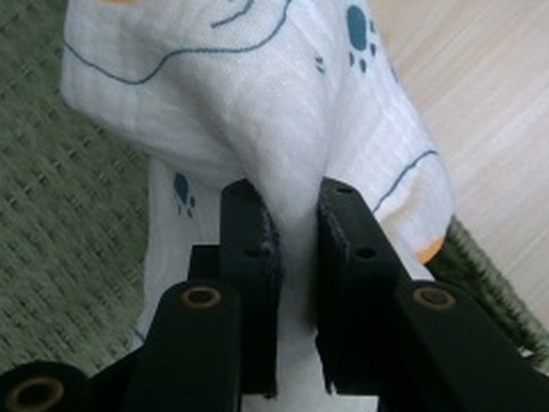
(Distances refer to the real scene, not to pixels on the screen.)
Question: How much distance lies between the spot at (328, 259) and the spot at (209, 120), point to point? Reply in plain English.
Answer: The distance from the spot at (328, 259) to the spot at (209, 120) is 3.6 cm.

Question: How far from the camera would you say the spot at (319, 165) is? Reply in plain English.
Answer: The spot at (319, 165) sits 9.7 cm from the camera.

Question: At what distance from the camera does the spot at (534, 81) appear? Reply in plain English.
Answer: The camera depth at the spot at (534, 81) is 30.5 cm.

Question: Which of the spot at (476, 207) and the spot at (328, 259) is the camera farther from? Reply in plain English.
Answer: Comparing the spot at (328, 259) and the spot at (476, 207), the more distant object is the spot at (476, 207).

